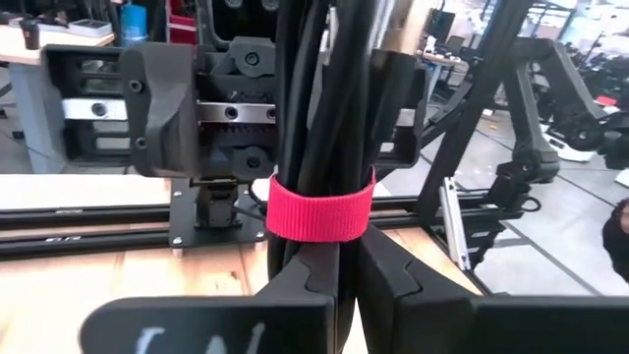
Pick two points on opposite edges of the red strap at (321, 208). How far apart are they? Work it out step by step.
Actual size ≈ 3.0 cm
Endpoints: (267, 209), (370, 208)
Size in the image = √((370 - 267)² + (209 - 208)²) = 103 px
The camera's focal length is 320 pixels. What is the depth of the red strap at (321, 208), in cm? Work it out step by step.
Depth = focal length × actual size / size in the image = 320 × 3.0 / 103 = 9.3 cm
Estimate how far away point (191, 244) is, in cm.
39.9
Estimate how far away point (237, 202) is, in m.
0.478
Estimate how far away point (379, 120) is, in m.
0.089
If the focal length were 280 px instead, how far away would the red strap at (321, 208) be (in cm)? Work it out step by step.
Depth = focal length × actual size / size in the image = 280 × 3.0 / 103 = 8.2 cm
